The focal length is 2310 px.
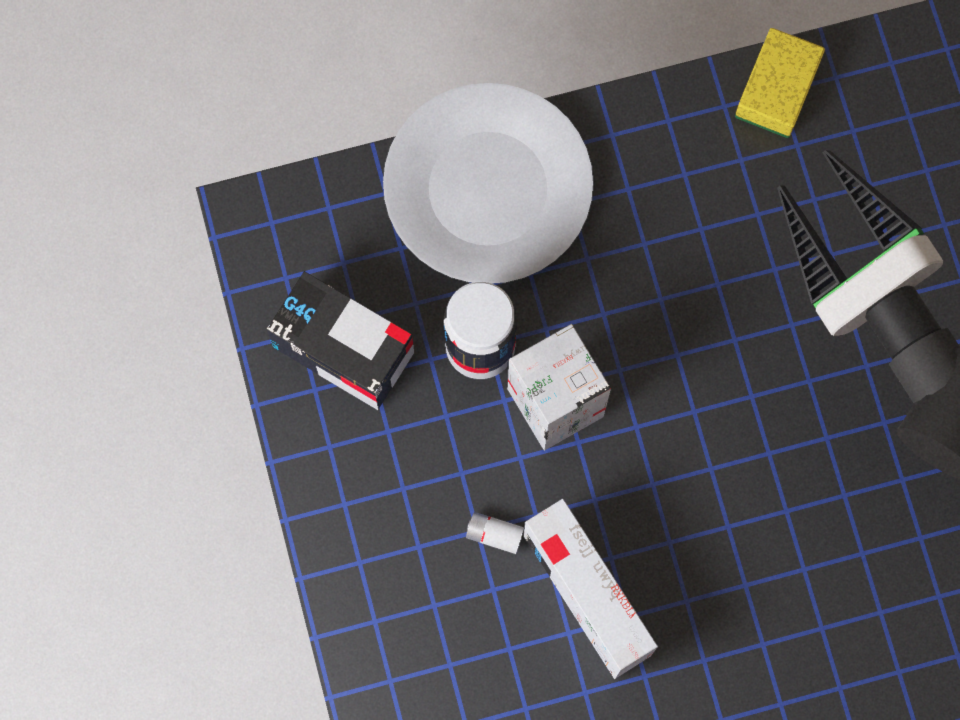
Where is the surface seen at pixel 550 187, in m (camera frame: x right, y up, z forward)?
(0.069, 0.169, 2.259)

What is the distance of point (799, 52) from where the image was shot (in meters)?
2.258

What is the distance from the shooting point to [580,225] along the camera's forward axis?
2.231m

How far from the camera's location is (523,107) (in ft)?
7.432

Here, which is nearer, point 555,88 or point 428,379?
point 428,379

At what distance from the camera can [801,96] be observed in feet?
7.374

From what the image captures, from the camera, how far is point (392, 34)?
304.0 centimetres

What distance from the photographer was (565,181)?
2.254 metres

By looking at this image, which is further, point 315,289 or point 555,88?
point 555,88

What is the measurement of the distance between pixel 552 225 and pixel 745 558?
37.1 centimetres

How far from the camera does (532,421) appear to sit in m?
2.172

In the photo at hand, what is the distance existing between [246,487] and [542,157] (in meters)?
0.814

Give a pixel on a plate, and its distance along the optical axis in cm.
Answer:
(488,183), 226.1 cm

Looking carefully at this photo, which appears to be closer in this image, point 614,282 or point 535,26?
point 614,282

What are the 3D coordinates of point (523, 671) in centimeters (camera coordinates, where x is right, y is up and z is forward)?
(4.1, -29.1, 215.9)

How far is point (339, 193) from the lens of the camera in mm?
2263

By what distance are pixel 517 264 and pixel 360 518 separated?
288 mm

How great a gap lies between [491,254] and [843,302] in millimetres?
380

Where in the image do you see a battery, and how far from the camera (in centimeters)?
(494, 532), 216.2 centimeters
